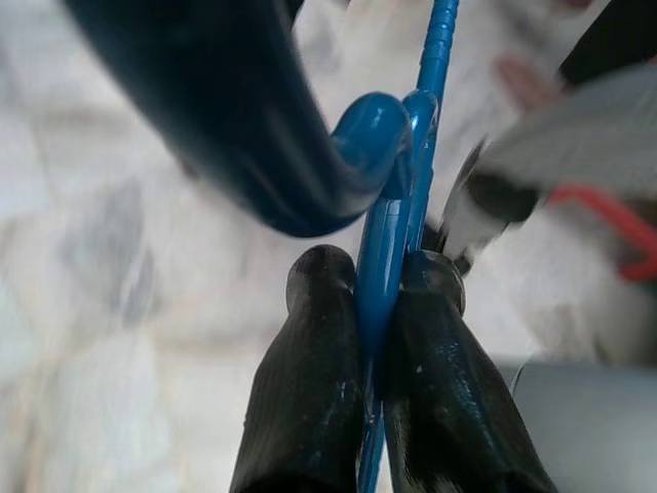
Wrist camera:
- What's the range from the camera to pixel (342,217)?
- ~70 millimetres
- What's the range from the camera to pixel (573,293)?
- ~884 millimetres
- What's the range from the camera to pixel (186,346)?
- ~705 millimetres
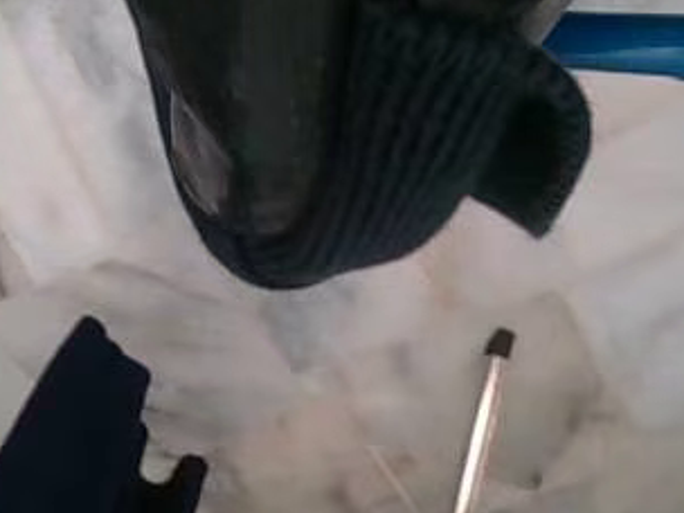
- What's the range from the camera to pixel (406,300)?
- ~927 millimetres
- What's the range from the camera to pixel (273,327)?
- ~889 millimetres
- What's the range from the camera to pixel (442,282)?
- ~943 millimetres
